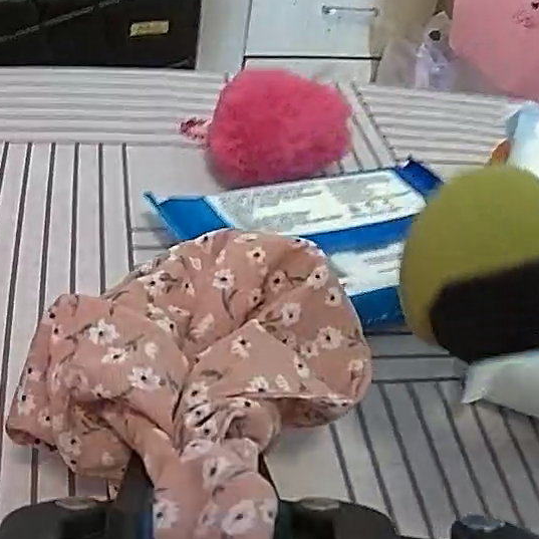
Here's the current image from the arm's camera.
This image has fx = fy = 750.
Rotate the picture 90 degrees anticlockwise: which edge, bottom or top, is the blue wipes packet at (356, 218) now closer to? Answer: Top.
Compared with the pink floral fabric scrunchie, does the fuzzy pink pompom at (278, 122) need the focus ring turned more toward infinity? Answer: Yes.
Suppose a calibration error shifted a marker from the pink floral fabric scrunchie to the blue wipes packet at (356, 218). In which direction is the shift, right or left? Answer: Right.
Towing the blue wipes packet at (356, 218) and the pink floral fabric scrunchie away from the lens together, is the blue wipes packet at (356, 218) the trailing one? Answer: No.
